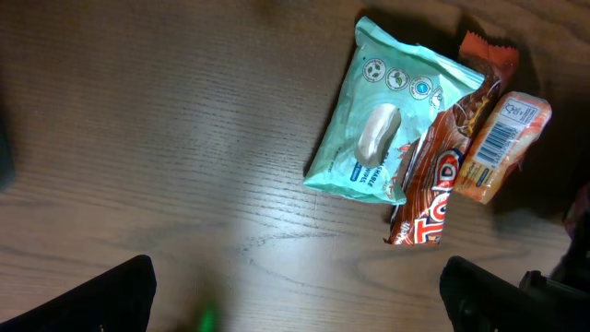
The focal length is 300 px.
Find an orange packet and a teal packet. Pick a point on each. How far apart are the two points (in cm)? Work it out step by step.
Orange packet: pixel (519, 118), depth: about 19.9 cm
Teal packet: pixel (404, 83), depth: about 17.9 cm
Gap in the image plane: about 8.7 cm
Depth gap = 19.9 - 17.9 = 2.0 cm
Distance = sqrt(gap in the image plane^2 + depth gap^2) = sqrt(8.7^2 + 2.0^2) = 8.9 cm
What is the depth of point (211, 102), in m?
0.219
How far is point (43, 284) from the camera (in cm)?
30.3
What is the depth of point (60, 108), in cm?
21.7
